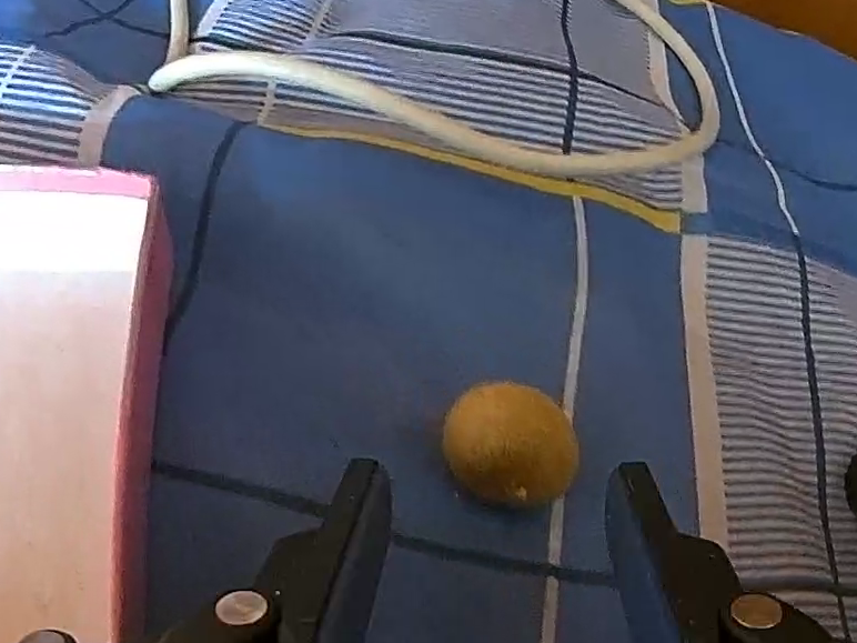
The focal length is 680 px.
Determine the physical width of the small brown kiwi near (510, 439). [inches] Digits only.
Answer: 1.1
Find the distance between the small brown kiwi near (510, 439) and the camera. [inches] Digits only.
Answer: 5.3
How much is the distance from the small brown kiwi near (510, 439) to the blue checked bedcover near (744, 319)? [inches] Digits only.
Answer: 3.5
